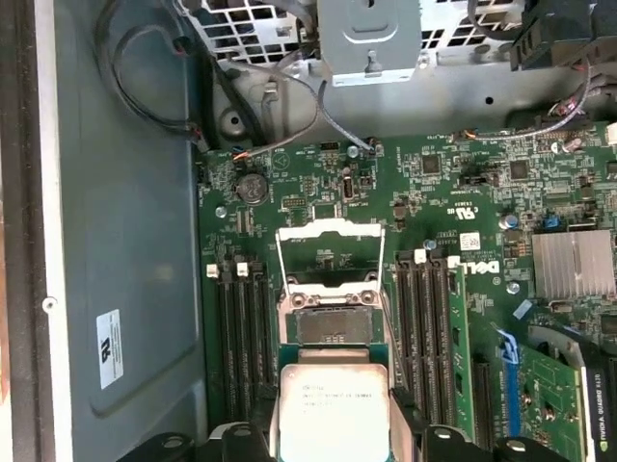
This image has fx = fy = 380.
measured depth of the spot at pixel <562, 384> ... 192mm.
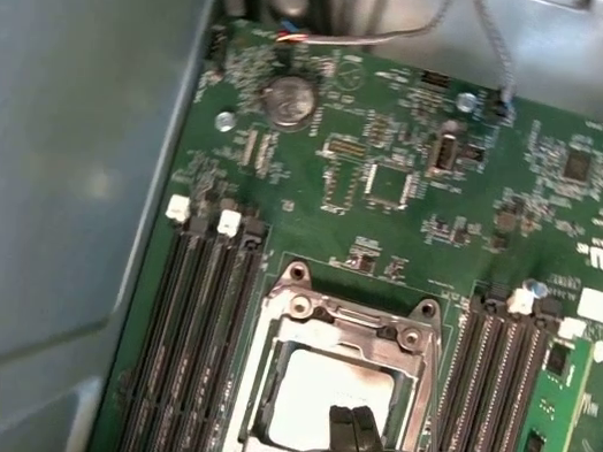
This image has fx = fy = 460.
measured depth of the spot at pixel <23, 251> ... 120mm.
